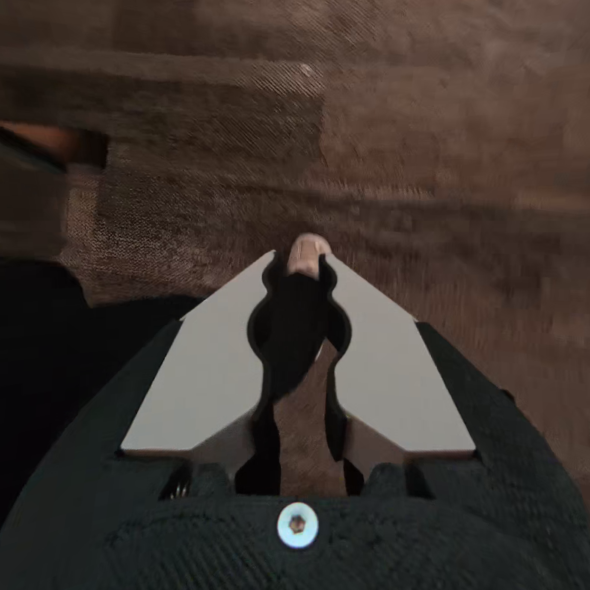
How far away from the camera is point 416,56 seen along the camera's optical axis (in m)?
0.686

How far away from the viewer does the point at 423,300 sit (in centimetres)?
70.6

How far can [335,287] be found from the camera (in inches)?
4.36

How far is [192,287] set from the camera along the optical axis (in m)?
0.774

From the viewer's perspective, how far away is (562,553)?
51 millimetres

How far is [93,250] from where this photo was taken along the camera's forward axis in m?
0.803

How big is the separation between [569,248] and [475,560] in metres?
0.812

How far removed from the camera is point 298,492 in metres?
0.760

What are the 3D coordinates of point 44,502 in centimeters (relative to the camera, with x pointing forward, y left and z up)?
(5.8, 4.1, -3.4)

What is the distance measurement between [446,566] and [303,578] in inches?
0.75

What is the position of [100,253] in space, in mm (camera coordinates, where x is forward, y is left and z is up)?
(801, 447, 97)

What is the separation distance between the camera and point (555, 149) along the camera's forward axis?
0.657 m

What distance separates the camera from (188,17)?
74.9 cm

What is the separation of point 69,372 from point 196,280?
55.1 centimetres

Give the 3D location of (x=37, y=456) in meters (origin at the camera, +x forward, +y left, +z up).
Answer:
(0.201, 0.146, -0.091)
